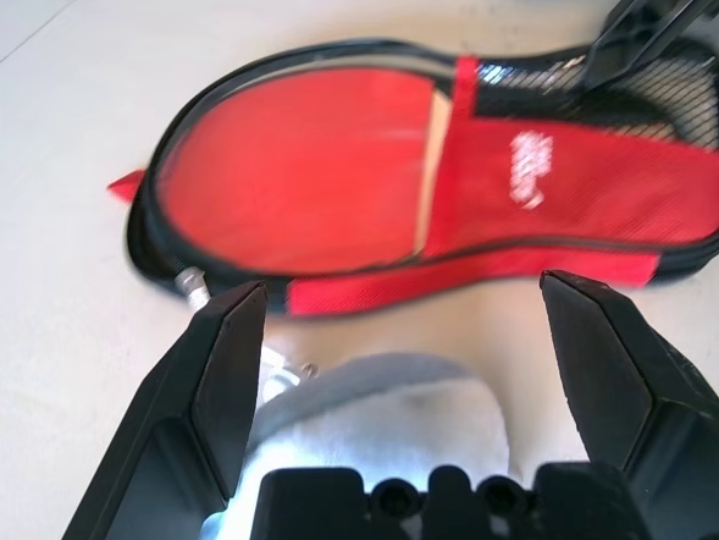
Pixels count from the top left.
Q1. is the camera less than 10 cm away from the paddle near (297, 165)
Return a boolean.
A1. False

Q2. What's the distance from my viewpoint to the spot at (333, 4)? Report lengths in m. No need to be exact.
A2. 0.35

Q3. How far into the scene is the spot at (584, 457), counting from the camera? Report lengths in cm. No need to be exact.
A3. 17

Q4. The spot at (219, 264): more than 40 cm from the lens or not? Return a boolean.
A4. False

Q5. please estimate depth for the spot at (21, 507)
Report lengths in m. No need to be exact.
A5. 0.19

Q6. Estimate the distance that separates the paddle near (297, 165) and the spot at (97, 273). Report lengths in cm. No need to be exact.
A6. 11

